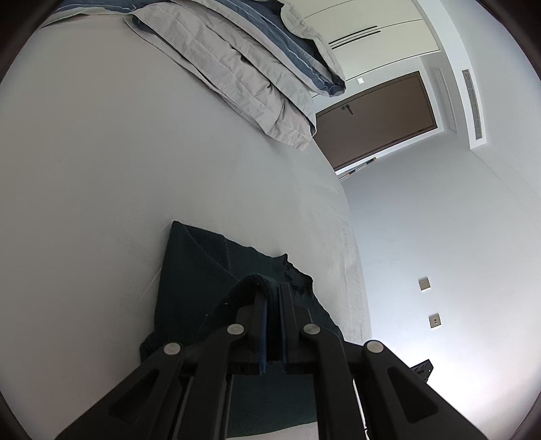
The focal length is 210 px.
(1) If you measured from the camera, would the brown door located at 379,118 or the small dark teal garment located at 193,271 be closer?
Solution: the small dark teal garment
(2) the camera and the spot at pixel 357,216 more than 300 cm apart?
Solution: nope
(3) Can you tell me which is farther away, the spot at pixel 304,312 or the white bed sheet located at 101,169?
Solution: the white bed sheet located at 101,169
(4) camera to the spot at pixel 413,190 distance pls
(in cm)
Solution: 181.4 cm
(5) What depth would a depth sensor at the camera report for the spot at pixel 154,235, in cm?
Solution: 20.4 cm
(6) Report the point-to-point distance between the small dark teal garment located at 193,271 and the brown door located at 379,118. (in cm)
Solution: 284.3 cm
